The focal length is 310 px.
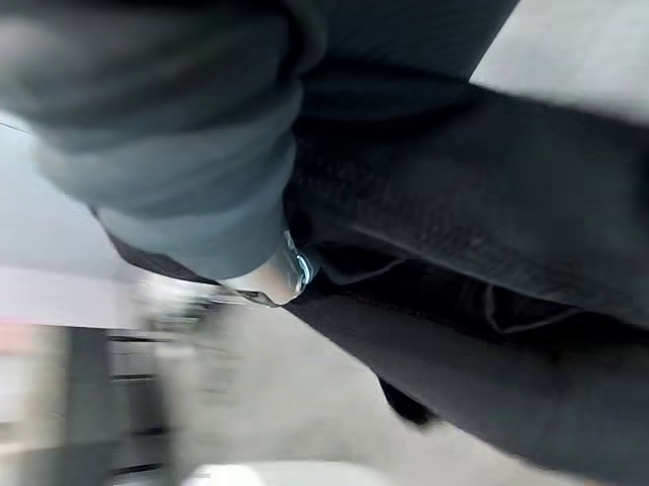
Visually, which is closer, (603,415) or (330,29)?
(330,29)

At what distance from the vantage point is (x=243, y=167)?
67 millimetres

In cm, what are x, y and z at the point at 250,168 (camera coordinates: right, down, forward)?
(-1.5, -2.0, 6.9)

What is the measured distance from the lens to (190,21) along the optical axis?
1.73 inches

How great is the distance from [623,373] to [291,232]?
15.6cm

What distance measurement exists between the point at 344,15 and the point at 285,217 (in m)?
0.07

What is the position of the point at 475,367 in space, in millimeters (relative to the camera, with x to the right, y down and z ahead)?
(73, 51, 140)

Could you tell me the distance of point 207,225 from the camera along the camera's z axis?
0.08 meters

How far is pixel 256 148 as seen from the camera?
65mm

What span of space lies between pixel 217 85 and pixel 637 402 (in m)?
0.20

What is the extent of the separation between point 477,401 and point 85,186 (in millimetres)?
165

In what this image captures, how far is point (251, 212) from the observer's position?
0.08 m

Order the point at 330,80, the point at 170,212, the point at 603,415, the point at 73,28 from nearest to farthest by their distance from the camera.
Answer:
the point at 73,28
the point at 170,212
the point at 330,80
the point at 603,415

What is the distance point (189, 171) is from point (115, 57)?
0.02 metres

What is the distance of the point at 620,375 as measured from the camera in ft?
0.43

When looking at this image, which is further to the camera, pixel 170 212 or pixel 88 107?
pixel 170 212

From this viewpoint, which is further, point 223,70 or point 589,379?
point 589,379

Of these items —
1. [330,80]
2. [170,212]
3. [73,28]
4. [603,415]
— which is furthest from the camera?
[603,415]

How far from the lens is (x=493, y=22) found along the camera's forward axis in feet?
0.34

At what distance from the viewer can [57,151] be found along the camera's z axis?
5.7 centimetres

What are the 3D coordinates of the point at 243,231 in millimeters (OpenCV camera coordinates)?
(-20, -6, 84)

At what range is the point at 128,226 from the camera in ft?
0.25

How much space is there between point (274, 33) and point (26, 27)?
35 millimetres
